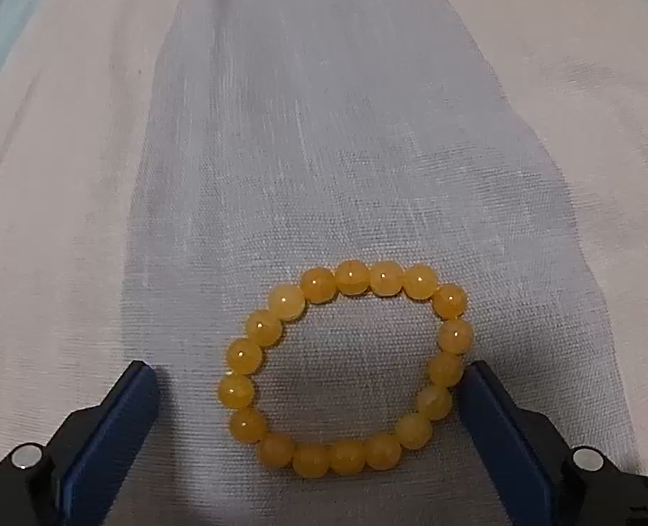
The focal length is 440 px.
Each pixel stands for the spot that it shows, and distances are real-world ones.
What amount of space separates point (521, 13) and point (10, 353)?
267 mm

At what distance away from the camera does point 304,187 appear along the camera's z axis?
141 millimetres

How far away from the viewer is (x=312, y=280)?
123mm

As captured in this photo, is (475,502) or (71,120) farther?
(71,120)

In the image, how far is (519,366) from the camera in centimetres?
11.1

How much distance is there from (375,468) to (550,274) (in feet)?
0.249

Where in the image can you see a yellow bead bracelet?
(344,367)

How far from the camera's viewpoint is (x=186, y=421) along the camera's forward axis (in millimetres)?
115

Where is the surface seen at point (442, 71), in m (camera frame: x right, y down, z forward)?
(0.048, -0.076, 0.157)

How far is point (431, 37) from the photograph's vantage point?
167 mm

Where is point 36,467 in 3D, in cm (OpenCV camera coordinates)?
(-5.4, 3.9, 6.2)

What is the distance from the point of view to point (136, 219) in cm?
14.4

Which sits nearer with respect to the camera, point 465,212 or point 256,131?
point 465,212

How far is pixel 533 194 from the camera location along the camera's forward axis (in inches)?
5.15

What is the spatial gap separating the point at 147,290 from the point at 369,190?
79mm

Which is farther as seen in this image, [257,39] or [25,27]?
[25,27]

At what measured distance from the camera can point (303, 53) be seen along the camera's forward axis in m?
0.170

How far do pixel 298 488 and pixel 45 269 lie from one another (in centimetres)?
12.0
